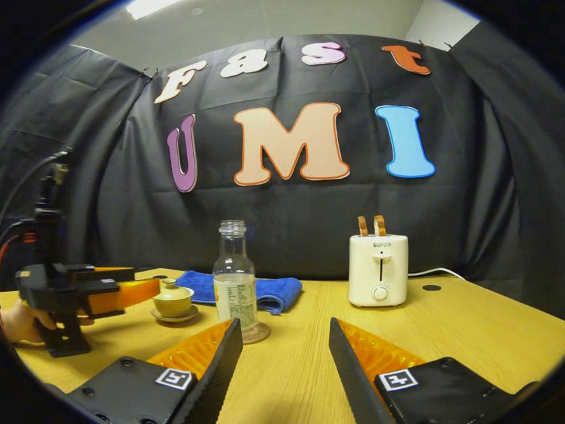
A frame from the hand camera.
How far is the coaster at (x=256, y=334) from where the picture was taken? It's 11.9 inches away.
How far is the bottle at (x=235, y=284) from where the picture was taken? It's 11.0 inches away.
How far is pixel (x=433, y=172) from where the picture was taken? It's 22.6 inches away.
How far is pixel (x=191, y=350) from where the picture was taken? It's 3.4 inches away.
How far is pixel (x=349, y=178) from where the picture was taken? It's 25.6 inches away.
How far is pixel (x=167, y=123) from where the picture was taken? It's 33.0 inches away.
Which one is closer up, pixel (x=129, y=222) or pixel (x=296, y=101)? Should be pixel (x=296, y=101).
